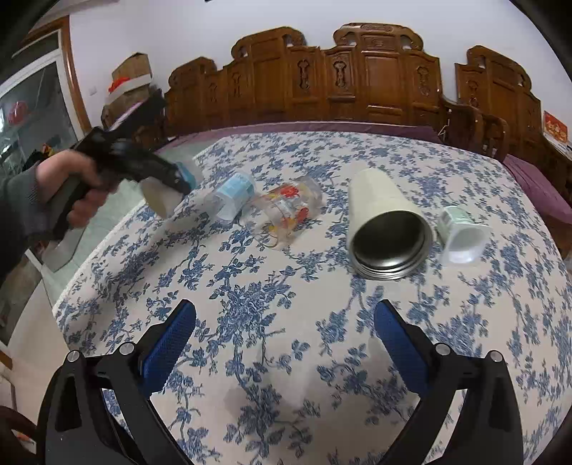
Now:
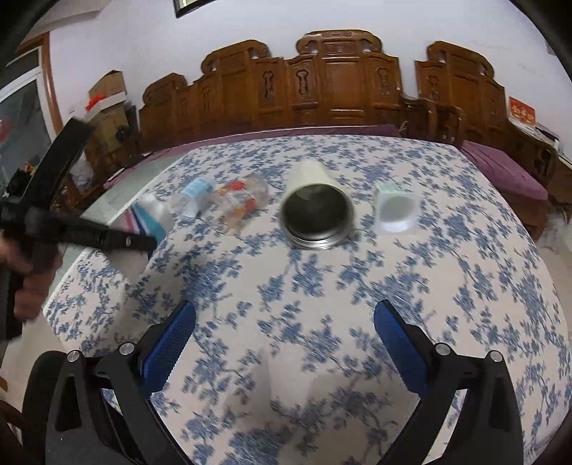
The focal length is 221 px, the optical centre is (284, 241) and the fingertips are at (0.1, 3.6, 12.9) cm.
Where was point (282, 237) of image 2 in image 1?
[342, 260]
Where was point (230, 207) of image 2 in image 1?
[278, 215]
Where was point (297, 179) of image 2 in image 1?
[368, 195]
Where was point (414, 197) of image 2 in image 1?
[485, 229]
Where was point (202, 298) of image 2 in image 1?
[246, 331]
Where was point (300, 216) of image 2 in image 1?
[369, 241]
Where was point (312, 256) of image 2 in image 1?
[378, 288]
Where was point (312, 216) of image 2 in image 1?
[382, 241]
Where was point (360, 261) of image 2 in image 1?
[427, 297]
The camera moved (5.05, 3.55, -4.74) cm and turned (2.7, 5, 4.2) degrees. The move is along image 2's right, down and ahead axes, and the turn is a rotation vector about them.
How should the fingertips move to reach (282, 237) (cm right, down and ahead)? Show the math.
Match in image 1: (342, 260)
Lens distortion: small
With the camera's turn undone = (342, 260) rotated by (-2.7, -5, -4.2) degrees = (324, 267)
Shift in x = 324 - 282 = 42 px
Pixels from centre = 324 - 284 = 40 px
Depth = (focal length * move right - pixels from centre * move ahead) / shift = (221 * 5.05 - 40 * (-4.74)) / 42 = (1116.05 - (-189.6)) / 42 = 1305.65 / 42 = 31.1 cm
Right of the camera = (x - centre x) * depth / focal length = (282 - 284) * 31.1 / 221 = -0.3 cm
Down from the camera = (y - centre y) * depth / focal length = (237 - 241) * 31.1 / 221 = -0.6 cm
Offset = (right, down, depth) - fingertips = (-0.3, -0.6, 31.1) - (0.1, 3.6, 12.9) = (-0.4, -4.2, 18.2) cm
Would the fingertips close on that exact spot? no
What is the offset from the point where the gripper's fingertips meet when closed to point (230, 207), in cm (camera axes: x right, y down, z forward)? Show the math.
Match in image 1: (278, 215)
Lens distortion: too large to triangulate
Depth: about 30.9 cm
Right of the camera: about -7.8 cm
Down from the camera: about -4.9 cm
Offset = (right, down, depth) - fingertips = (-7.8, -4.9, 30.9) - (0.1, 3.6, 12.9) = (-7.9, -8.5, 18.0) cm
Would the fingertips close on that exact spot? no
